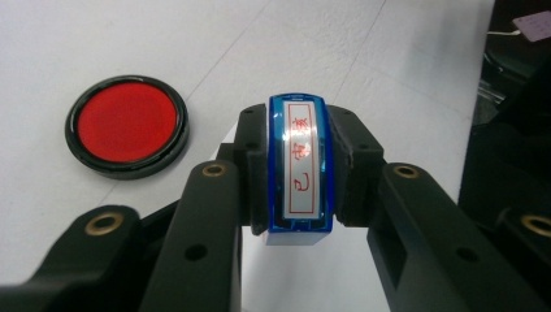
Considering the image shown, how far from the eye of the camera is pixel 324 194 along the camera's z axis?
0.298 feet

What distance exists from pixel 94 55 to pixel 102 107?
56 mm

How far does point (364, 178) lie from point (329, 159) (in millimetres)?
14

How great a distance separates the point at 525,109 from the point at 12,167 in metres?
0.47

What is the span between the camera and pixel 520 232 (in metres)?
0.06

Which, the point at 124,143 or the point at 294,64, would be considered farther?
the point at 294,64

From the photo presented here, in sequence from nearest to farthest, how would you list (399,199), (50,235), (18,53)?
1. (399,199)
2. (50,235)
3. (18,53)

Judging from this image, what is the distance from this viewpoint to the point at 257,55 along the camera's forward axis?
0.22 metres

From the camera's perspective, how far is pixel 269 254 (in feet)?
0.53

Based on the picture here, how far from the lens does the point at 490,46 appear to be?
63.1 cm

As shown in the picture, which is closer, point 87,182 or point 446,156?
point 87,182

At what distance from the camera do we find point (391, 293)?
2.86 inches

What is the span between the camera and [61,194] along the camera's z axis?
0.16 meters

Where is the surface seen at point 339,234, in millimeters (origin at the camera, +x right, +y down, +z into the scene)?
(39, 48, 173)

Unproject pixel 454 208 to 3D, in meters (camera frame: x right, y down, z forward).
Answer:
(0.041, 0.012, 0.065)

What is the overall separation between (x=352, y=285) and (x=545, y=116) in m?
0.32

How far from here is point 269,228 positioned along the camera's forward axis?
9.3cm

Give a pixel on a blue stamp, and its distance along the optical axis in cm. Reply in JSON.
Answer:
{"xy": [299, 170], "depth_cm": 9.0}
